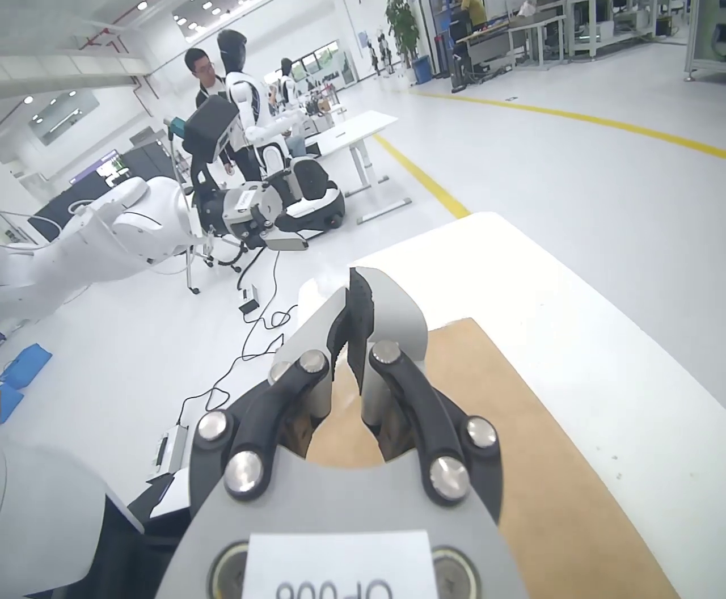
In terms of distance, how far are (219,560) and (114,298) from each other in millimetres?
3901

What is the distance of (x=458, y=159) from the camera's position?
236.9 centimetres

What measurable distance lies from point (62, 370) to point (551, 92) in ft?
18.286

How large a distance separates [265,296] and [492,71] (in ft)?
15.430

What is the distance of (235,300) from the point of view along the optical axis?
2.081 metres

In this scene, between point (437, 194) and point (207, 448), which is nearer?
point (207, 448)

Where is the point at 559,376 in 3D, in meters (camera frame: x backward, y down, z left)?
(-0.369, 0.130, -0.292)

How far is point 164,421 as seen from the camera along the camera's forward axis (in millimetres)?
1452

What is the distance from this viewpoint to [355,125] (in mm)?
2014

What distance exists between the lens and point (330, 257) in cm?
202.0

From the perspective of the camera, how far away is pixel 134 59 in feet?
16.547

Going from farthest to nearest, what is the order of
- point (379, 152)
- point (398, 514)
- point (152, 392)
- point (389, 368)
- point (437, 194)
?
point (379, 152) > point (437, 194) > point (152, 392) > point (389, 368) > point (398, 514)

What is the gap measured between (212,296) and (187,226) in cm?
213.6

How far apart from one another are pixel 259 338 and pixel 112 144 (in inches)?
239.00

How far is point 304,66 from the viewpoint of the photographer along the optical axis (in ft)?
17.993

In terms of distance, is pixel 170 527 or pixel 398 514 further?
pixel 170 527

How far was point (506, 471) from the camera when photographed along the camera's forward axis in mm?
190

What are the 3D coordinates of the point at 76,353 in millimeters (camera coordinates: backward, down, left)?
(-2366, 636, 2603)

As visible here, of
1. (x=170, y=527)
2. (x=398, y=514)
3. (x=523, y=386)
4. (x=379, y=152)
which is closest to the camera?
(x=398, y=514)

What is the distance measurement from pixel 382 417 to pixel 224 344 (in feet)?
6.243

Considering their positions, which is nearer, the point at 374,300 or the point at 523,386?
the point at 374,300

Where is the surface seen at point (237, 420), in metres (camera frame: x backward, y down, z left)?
(-0.072, 0.036, 0.032)

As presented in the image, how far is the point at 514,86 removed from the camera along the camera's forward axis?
10.599ft
